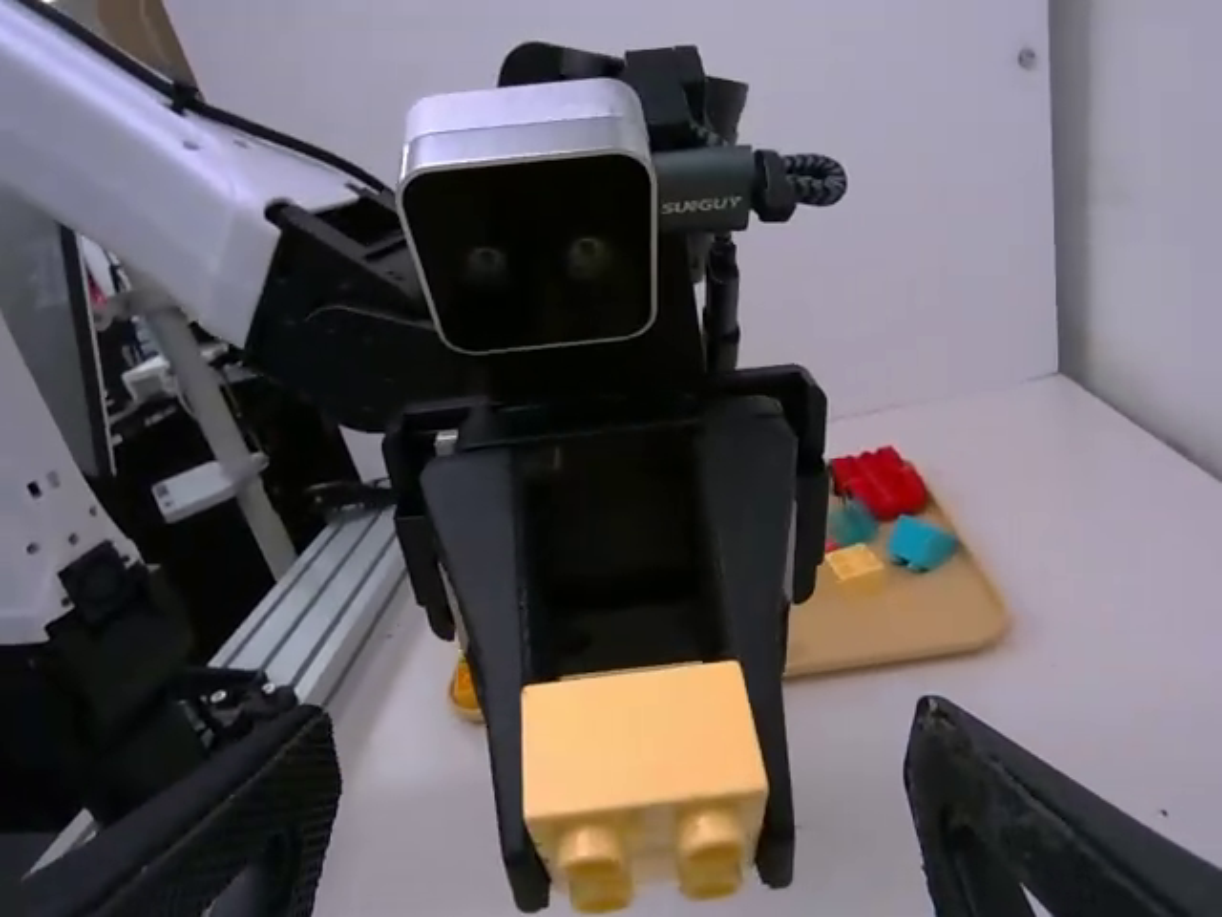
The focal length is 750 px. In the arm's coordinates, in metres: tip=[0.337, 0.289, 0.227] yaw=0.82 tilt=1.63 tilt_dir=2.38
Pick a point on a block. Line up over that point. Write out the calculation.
Block: pixel (644, 767)
Spot straight below the gripper: (627, 769)
Gap right in the image ≈ 0.002 m
Gap up in the image ≈ 0.001 m
Image right, in the arm's axes = (cos(yaw), sin(yaw)) = (cos(0.82), sin(0.82)) = (0.682, 0.731)
Image up, in the arm's axes = (-sin(yaw), cos(yaw)) = (-0.731, 0.682)
Move = gap right × image right + gap up × image up = 0.002 × (0.682, 0.731) + 0.001 × (-0.731, 0.682) = (0.001, 0.002) m
Goal = tip + move = (0.337, 0.289) + (0.001, 0.002) = (0.338, 0.291) m
Length of the move = √(0.001² + 0.002²) = 0.002 m
Lined up to begin with (within 0.02 m)? 0.002 < 0.02, so yes
